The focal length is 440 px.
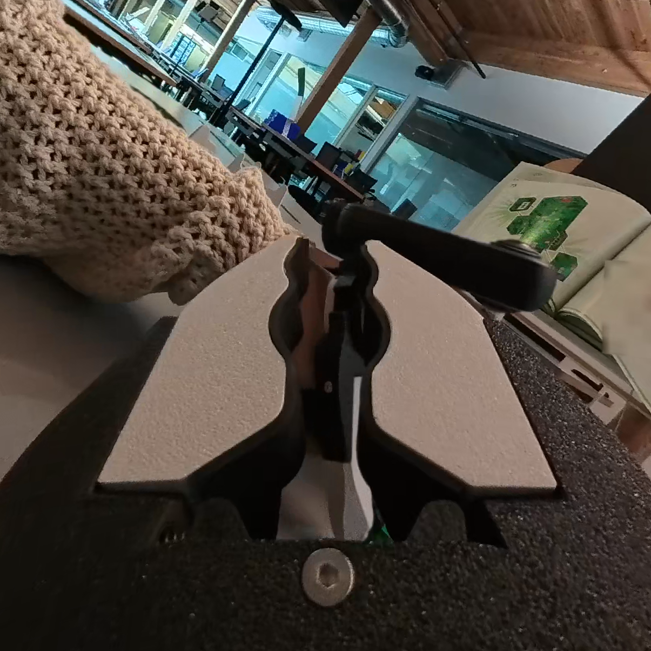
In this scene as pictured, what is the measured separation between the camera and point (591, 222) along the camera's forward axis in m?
0.513

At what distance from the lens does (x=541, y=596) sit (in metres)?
0.052

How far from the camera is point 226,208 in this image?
0.233 meters

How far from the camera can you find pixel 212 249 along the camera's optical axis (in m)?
0.236

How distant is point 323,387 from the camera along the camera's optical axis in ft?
0.720

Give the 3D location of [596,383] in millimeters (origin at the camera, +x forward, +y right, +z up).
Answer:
(516, 316, -61)

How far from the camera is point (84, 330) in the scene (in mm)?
252

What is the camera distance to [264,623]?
0.050 meters

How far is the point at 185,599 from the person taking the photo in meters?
0.052

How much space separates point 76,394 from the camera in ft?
0.698

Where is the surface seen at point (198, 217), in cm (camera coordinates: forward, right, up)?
(23.0, -6.9, 6.1)

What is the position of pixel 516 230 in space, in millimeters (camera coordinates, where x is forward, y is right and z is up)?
(548, 247, 129)
